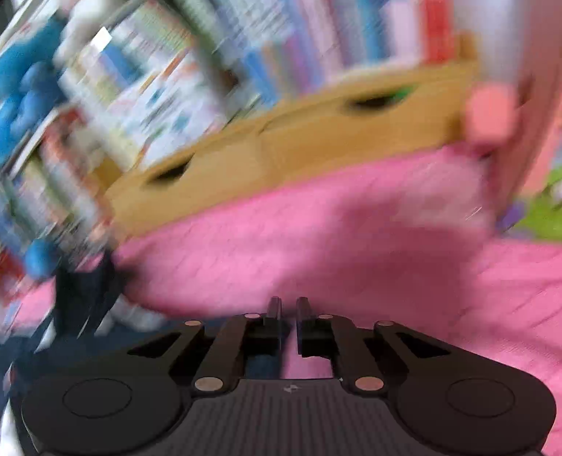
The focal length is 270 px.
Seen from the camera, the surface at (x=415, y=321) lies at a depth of 12.9cm.
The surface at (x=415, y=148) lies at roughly 24.5cm from the camera.
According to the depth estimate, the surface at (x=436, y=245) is 15.5cm from the camera.
